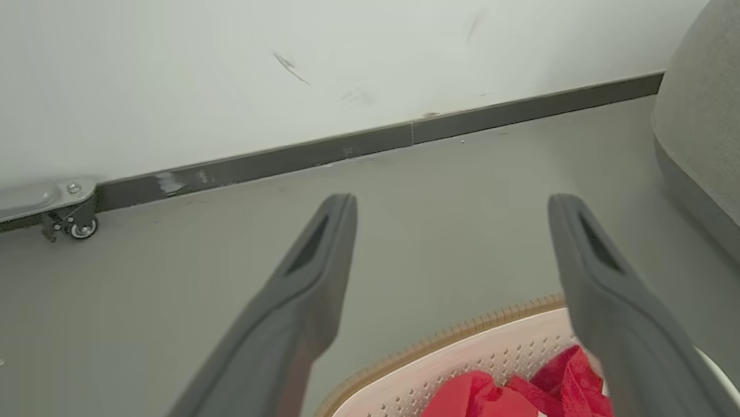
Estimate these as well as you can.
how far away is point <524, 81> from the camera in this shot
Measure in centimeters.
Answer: 74.5cm
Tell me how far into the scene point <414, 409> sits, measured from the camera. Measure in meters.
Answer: 0.431m
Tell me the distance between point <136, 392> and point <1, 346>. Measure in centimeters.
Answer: 18.6cm
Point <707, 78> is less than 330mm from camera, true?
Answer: no
